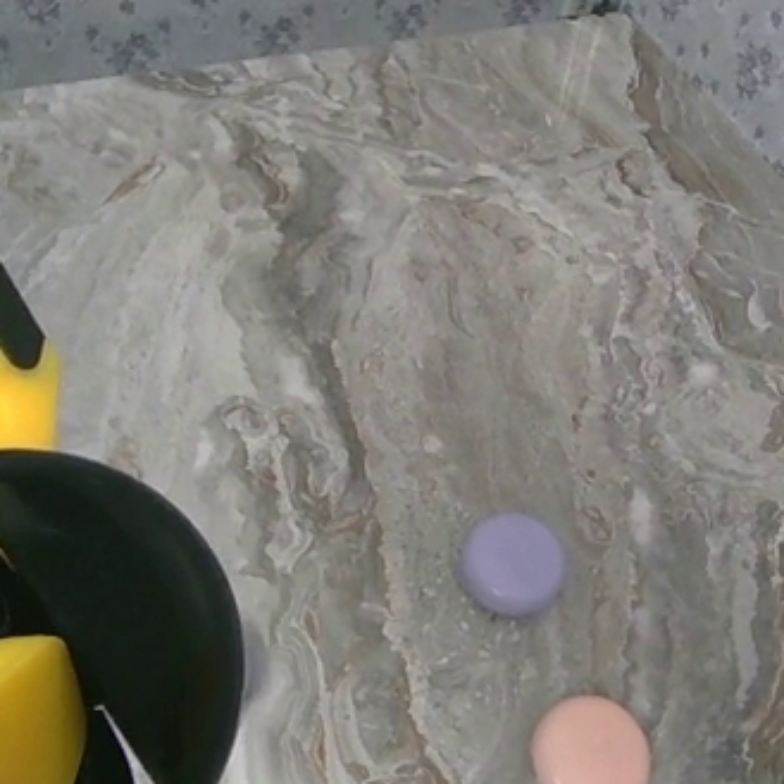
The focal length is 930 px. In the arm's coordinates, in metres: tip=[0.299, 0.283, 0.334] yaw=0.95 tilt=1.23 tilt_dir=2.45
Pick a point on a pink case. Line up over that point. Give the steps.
Pink case: at (589, 756)
Spot straight below the gripper: below the picture
Offset right in the picture ≈ 0.097 m
Offset up in the picture ≈ 0.094 m
Picture right, in the arm's axes = (cos(yaw), sin(yaw)) = (cos(0.95), sin(0.95)) = (0.582, 0.813)
Picture up, in the arm's axes = (-sin(yaw), cos(yaw)) = (-0.813, 0.582)
Move = offset right · picture right + offset up · picture up = 0.097 · (0.582, 0.813) + 0.094 · (-0.813, 0.582) = (-0.020, 0.134) m
Target = tip + move = (0.299, 0.283) + (-0.020, 0.134) = (0.279, 0.417) m
Length of the move = √((-0.020)² + 0.134²) = 0.135 m
Lined up before moving (within 0.02 m)? 0.135 ≥ 0.02, so no
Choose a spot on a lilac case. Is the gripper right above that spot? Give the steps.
Lilac case: at (513, 561)
Spot straight below the gripper: below the picture
Offset right in the picture ≈ 0.066 m
Offset up in the picture ≈ 0.179 m
Picture right, in the arm's axes = (cos(yaw), sin(yaw)) = (cos(0.95), sin(0.95)) = (0.582, 0.813)
Picture up, in the arm's axes = (-sin(yaw), cos(yaw)) = (-0.813, 0.582)
Move = offset right · picture right + offset up · picture up = 0.066 · (0.582, 0.813) + 0.179 · (-0.813, 0.582) = (-0.107, 0.158) m
Target = tip + move = (0.299, 0.283) + (-0.107, 0.158) = (0.192, 0.441) m
Length of the move = √((-0.107)² + 0.158²) = 0.191 m
Lined up (within 0.02 m)? 0.191 ≥ 0.02, so no
